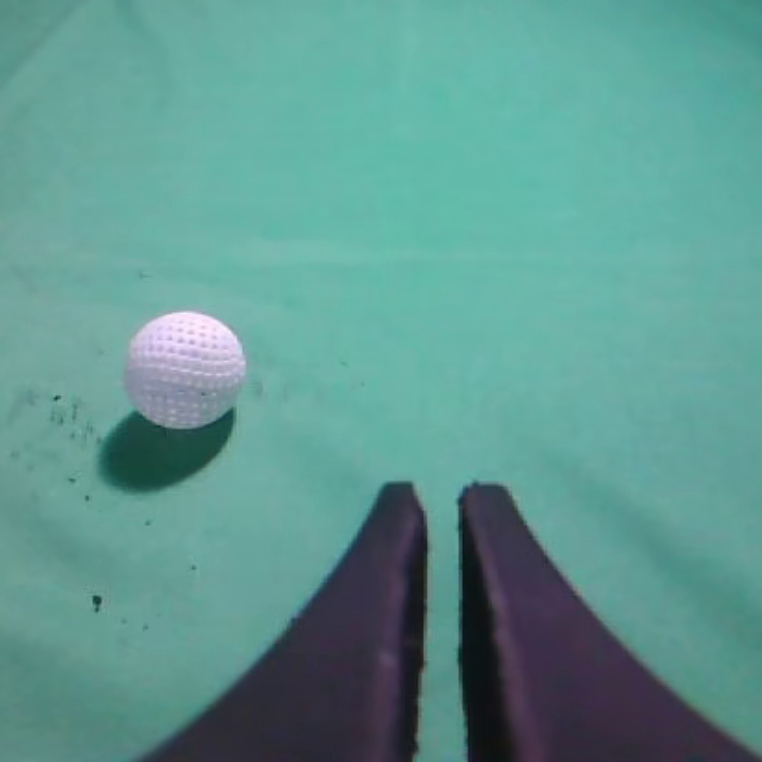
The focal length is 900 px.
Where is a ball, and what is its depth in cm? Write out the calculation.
Pixel: (187, 370)
Opposite edges: (126, 362), (245, 379)
Apparent span = √((245 − 126)² + (379 − 362)²) = 120 px
Real span ≈ 3.8 cm
Distance from the camera = focal length × real span ÷ apparent span = 900 × 3.8 ÷ 120 = 28.5 cm
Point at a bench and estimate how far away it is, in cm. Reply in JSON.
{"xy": [624, 246], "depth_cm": 39.1}
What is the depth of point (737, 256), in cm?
38.4
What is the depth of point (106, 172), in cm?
45.4
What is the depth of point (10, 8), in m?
0.636
